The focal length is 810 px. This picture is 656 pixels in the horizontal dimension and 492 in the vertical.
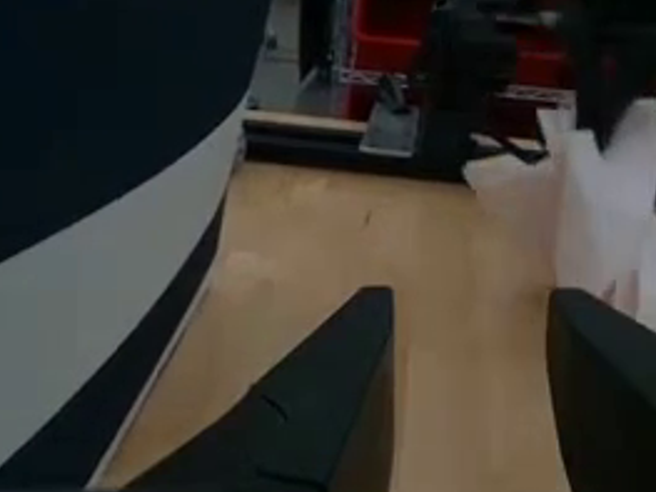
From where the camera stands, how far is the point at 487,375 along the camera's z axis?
1.459 ft

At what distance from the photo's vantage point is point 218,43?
0.942ft

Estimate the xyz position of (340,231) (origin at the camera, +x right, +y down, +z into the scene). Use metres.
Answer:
(0.011, -0.012, 0.617)

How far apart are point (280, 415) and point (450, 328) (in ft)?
1.399

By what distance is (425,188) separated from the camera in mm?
721

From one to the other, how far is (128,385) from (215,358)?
0.336ft

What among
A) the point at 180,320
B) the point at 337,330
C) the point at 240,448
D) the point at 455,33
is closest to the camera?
the point at 240,448

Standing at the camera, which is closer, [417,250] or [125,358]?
[125,358]

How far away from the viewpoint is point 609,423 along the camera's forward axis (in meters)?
0.083

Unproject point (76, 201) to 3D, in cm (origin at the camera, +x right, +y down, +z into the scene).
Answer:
(-6.5, -1.2, 21.9)

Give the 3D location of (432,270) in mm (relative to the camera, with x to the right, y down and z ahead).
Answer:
(74, 17, 562)

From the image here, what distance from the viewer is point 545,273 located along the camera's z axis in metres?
0.568

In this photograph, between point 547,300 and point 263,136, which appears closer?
point 547,300

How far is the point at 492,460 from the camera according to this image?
38.0cm

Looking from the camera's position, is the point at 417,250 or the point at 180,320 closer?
the point at 180,320

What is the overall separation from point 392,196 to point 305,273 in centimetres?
17.6

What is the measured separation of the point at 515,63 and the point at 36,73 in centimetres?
57.2

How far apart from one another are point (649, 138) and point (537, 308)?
5.16 inches

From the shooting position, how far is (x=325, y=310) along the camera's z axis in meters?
0.500

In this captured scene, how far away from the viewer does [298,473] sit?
0.062 m

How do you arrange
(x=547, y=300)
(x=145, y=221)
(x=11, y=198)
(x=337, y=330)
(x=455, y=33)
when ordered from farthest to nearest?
(x=455, y=33) → (x=547, y=300) → (x=145, y=221) → (x=11, y=198) → (x=337, y=330)

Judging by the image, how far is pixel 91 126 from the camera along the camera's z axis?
8.27 inches

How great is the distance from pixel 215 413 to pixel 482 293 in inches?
8.40
